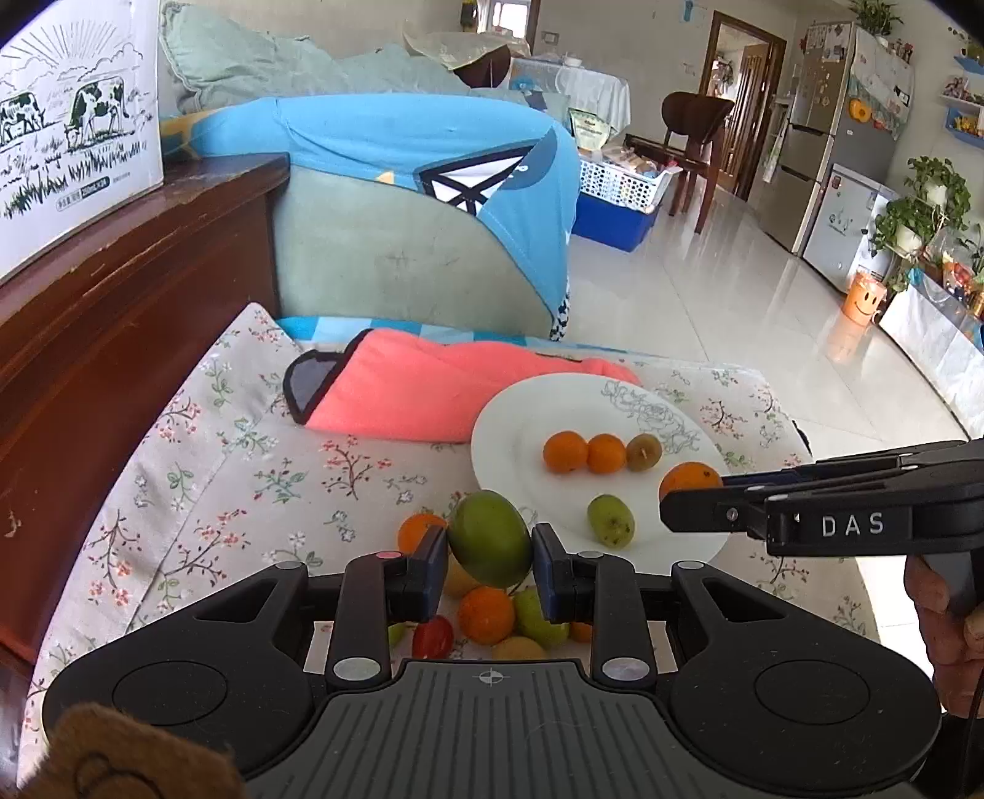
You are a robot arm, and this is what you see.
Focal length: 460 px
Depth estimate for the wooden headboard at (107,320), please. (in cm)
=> 21.1
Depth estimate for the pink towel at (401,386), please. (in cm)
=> 34.8
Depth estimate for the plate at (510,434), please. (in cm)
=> 34.5
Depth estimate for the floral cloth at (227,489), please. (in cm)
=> 28.6
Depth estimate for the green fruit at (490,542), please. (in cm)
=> 14.3
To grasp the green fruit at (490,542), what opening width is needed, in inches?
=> 1.0
